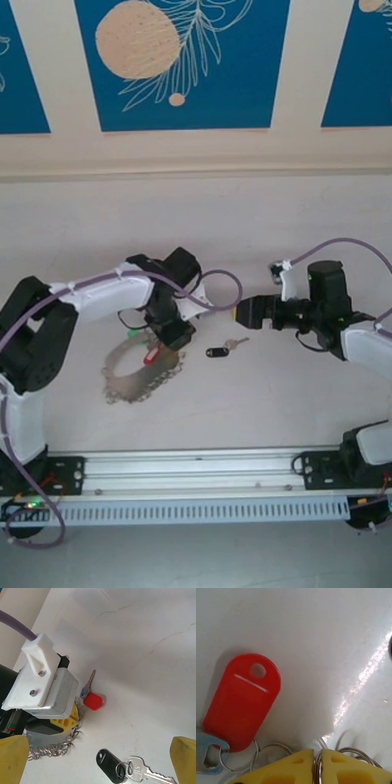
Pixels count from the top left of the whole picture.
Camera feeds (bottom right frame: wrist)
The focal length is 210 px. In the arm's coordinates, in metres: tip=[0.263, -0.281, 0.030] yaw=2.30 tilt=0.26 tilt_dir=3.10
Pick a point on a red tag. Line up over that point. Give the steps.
Red tag: at (242, 698)
Spot straight below the gripper: (313, 746)
Gap right in the picture ≈ -0.030 m
Gap up in the picture ≈ 0.029 m
Picture right, in the arm's axes = (cos(yaw), sin(yaw)) = (cos(2.30), sin(2.30)) = (-0.666, 0.746)
Picture up, in the arm's axes = (-sin(yaw), cos(yaw)) = (-0.746, -0.666)
Move = gap right × picture right + gap up × picture up = -0.030 × (-0.666, 0.746) + 0.029 × (-0.746, -0.666) = (-0.002, -0.042) m
New position = tip + move = (0.263, -0.281) + (-0.002, -0.042) = (0.261, -0.323) m
Length of the move = √((-0.002)² + (-0.042)²) = 0.042 m
Lined up already (within 0.02 m)? 0.042 ≥ 0.02, so no
